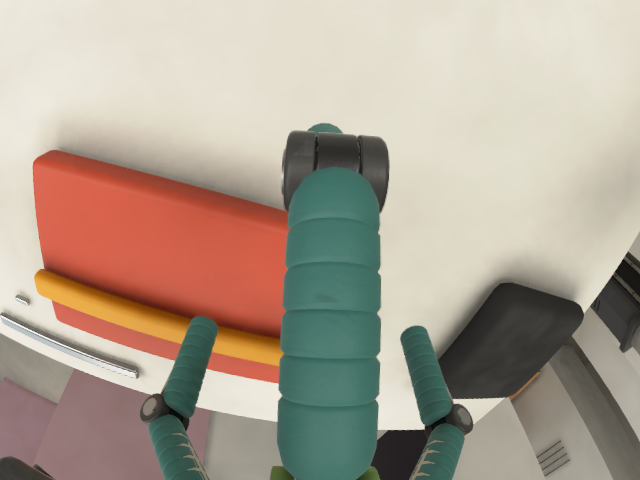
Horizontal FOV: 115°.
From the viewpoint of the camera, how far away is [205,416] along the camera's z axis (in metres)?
1.588

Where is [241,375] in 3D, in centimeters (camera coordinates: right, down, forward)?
(-6.0, 10.4, 22.6)

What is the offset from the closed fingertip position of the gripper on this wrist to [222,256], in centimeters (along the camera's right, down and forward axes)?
(-5.1, -0.9, 4.0)

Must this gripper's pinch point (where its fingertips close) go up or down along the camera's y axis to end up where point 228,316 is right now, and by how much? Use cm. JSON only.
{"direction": "down", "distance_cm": 3.1}

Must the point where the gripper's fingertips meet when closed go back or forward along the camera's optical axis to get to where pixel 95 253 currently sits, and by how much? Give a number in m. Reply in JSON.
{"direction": "forward", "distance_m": 0.032}

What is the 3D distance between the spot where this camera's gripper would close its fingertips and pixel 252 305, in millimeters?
74

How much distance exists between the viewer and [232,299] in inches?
7.31

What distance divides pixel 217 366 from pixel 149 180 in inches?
5.66

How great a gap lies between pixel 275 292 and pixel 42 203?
0.517ft

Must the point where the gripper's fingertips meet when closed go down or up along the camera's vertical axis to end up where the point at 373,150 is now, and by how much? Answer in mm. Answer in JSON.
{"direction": "up", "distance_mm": 31}

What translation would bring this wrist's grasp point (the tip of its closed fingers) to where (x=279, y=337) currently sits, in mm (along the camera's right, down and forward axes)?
(-24, 47, 75)

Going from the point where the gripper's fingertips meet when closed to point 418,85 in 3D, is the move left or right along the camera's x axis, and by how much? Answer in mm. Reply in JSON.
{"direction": "right", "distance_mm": 55}

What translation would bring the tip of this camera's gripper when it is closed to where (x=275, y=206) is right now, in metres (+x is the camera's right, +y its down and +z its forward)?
(-0.023, -0.037, 0.054)

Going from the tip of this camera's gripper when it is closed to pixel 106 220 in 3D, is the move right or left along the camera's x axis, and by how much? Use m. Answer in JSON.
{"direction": "left", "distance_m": 0.117}

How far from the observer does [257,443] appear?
5.234ft

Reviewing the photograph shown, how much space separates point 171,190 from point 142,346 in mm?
130

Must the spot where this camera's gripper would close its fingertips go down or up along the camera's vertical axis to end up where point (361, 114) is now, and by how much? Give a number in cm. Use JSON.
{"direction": "up", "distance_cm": 8.4}

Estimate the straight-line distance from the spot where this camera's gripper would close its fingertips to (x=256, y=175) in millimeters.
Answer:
76

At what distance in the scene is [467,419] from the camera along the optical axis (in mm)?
102

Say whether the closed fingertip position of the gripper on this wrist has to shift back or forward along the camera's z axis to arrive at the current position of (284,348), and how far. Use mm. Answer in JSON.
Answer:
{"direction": "back", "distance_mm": 90}
